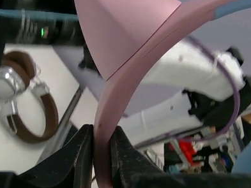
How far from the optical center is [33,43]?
0.757ft

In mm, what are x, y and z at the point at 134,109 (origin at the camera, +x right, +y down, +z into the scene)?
(30, 57, 885)

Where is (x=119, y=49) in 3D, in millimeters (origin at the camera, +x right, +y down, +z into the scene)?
(-3, -20, 115)

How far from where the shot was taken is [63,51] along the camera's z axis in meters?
0.791

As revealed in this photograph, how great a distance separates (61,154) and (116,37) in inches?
2.22

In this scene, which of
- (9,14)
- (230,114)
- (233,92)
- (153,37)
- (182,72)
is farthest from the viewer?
(230,114)

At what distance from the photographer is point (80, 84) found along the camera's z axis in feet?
2.771

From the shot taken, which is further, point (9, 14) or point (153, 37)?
point (9, 14)

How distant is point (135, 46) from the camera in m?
0.111

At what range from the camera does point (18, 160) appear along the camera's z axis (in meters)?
0.489

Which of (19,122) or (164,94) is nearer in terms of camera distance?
(19,122)

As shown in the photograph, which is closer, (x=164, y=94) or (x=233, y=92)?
(x=233, y=92)

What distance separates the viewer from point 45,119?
0.609 m

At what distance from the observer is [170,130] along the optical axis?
1.666 ft

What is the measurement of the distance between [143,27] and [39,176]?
0.074 m

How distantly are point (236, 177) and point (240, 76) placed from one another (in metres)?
0.406

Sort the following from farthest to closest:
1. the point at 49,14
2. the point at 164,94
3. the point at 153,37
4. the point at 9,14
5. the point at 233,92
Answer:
the point at 164,94, the point at 233,92, the point at 49,14, the point at 9,14, the point at 153,37

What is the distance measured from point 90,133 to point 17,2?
5.07 inches

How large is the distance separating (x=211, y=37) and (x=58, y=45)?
0.531 metres

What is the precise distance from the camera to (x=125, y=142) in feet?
0.369

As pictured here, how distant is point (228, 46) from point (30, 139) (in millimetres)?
563

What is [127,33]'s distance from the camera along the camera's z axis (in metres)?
0.111

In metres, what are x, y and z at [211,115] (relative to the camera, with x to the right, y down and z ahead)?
(0.151, 0.038, 0.449)
